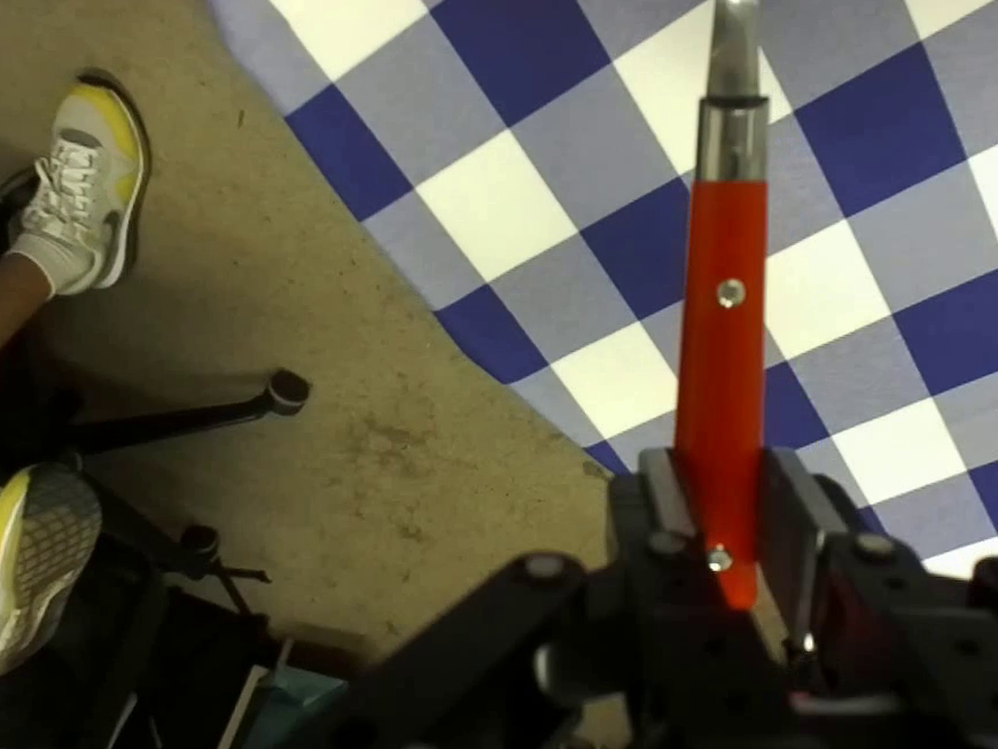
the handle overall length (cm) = 7
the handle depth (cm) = 15
